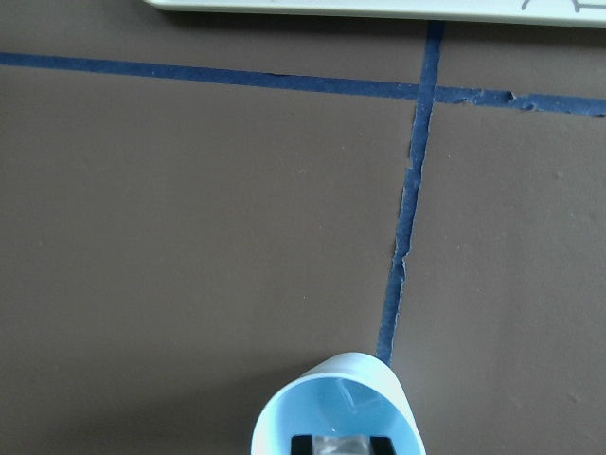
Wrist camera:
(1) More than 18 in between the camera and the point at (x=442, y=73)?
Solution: Nope
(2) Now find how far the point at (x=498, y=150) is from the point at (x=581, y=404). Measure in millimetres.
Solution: 150
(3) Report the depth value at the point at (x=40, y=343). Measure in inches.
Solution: 12.7
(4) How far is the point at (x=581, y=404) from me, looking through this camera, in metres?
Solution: 0.243
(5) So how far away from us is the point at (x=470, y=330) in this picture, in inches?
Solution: 10.1
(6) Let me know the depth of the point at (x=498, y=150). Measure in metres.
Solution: 0.257
